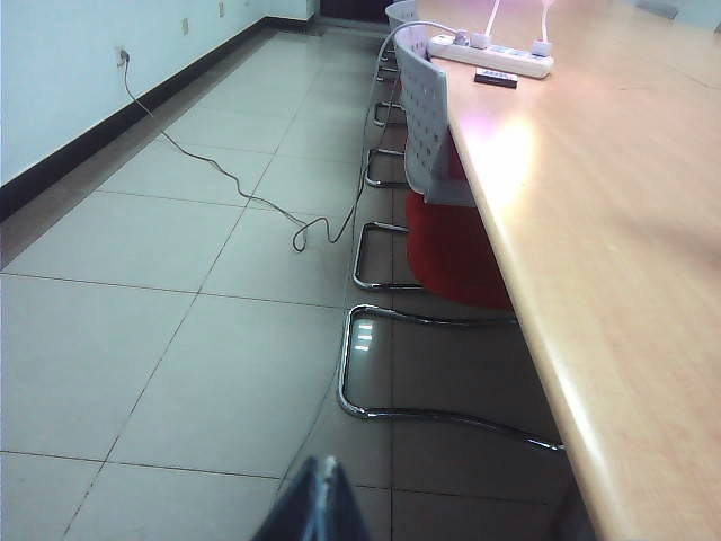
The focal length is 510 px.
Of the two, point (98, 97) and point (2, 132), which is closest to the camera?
Point (2, 132).

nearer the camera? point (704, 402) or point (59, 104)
Point (704, 402).

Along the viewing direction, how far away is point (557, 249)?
Approx. 45 cm.

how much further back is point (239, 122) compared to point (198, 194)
Approx. 79 cm.

